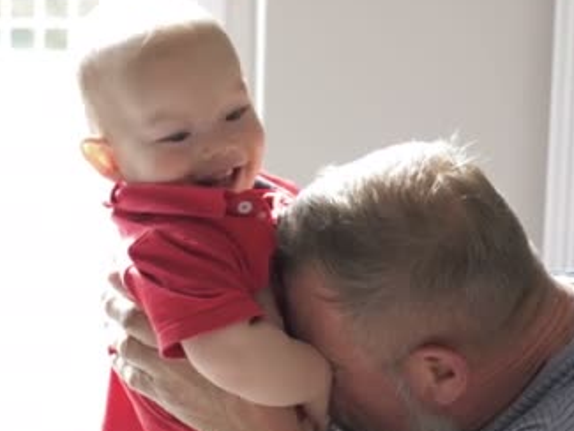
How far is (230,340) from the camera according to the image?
5.24ft

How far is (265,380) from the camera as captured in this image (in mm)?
1620

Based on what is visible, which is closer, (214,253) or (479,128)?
(214,253)

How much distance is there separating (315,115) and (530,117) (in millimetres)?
373

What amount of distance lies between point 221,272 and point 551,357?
32cm

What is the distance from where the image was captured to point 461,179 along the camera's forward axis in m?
1.61

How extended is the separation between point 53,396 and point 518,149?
47.6 inches

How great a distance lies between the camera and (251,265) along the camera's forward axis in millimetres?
1646

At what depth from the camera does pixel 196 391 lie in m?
1.72

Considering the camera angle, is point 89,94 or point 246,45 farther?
point 246,45

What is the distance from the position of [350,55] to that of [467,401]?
1.33 metres

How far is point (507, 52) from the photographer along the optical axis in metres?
2.92

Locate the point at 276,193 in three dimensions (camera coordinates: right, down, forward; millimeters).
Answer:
(-11, -23, 1777)

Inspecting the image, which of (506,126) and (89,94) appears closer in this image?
(89,94)

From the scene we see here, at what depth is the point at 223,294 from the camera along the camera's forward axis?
62.7 inches

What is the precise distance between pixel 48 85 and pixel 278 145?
35.1 inches

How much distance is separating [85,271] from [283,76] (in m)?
0.96

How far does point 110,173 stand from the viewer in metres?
1.75

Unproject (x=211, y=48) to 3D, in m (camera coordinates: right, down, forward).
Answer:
(-0.07, -0.16, 1.68)

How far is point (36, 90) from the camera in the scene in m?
3.63

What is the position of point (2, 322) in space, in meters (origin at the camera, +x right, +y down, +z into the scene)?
(-0.61, 0.23, 3.71)
